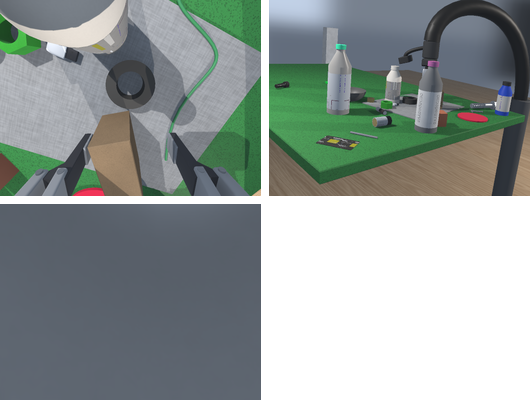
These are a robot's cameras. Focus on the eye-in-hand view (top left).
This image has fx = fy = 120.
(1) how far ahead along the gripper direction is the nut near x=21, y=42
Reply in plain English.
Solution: Looks like 10 mm.
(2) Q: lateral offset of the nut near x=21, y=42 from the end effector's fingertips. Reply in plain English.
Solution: That's 106 mm left.
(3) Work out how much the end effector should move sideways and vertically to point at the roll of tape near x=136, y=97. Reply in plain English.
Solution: About 7 mm right and 46 mm up.
